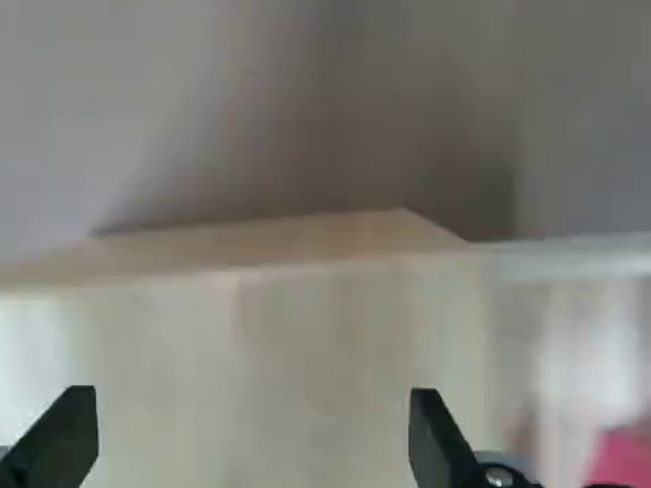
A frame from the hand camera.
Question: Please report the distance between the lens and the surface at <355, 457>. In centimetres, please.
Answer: 23.1 centimeters

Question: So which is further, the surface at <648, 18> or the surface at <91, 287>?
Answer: the surface at <648, 18>

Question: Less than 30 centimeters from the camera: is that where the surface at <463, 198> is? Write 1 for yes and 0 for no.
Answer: 0

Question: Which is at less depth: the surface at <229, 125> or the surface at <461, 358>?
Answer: the surface at <461, 358>

